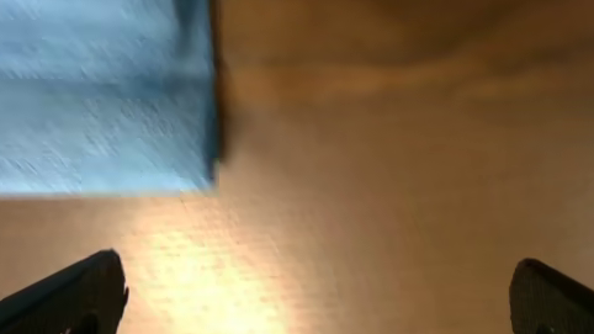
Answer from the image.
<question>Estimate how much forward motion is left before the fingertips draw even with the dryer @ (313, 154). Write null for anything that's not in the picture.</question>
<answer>null</answer>
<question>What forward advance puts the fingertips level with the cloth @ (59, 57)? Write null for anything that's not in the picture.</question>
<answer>7.8 cm</answer>
